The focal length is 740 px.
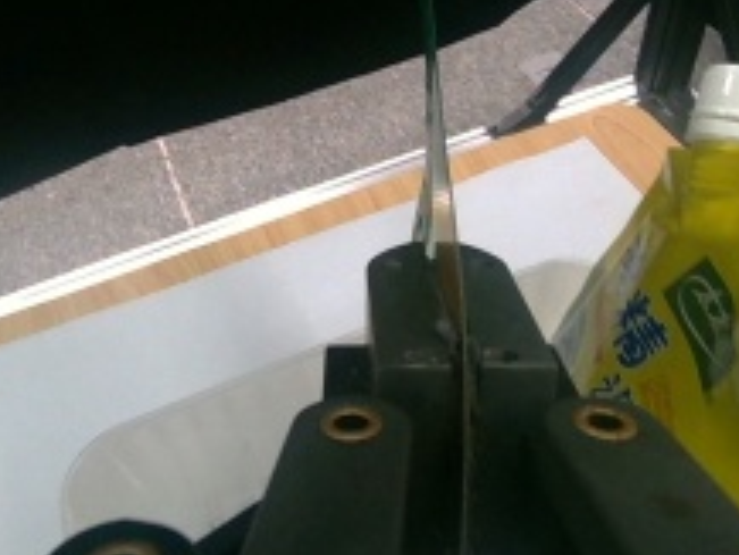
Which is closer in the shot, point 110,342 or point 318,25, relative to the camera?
point 110,342

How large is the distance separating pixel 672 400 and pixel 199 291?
30.3 centimetres

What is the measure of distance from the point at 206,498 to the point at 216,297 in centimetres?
13.8

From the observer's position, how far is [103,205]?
1407mm

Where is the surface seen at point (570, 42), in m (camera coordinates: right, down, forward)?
(0.431, -0.504, 1.575)

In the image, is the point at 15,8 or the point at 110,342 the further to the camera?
the point at 15,8

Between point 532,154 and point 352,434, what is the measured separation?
442 mm

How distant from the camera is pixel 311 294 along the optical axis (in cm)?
43.7

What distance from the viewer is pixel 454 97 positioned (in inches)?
59.16

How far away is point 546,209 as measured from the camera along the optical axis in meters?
0.46

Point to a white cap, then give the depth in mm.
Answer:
(733, 100), 202 mm

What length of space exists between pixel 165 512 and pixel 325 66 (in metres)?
1.11

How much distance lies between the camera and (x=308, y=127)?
4.899 feet

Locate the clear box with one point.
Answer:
[209, 430]

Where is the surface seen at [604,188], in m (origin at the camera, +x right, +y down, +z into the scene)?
(0.147, -0.055, 0.462)

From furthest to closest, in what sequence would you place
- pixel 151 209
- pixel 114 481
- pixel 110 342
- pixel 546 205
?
pixel 151 209
pixel 546 205
pixel 110 342
pixel 114 481

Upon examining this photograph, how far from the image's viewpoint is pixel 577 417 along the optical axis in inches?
2.83

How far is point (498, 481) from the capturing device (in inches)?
3.19

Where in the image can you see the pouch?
(430, 161)

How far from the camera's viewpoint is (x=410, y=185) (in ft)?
1.62
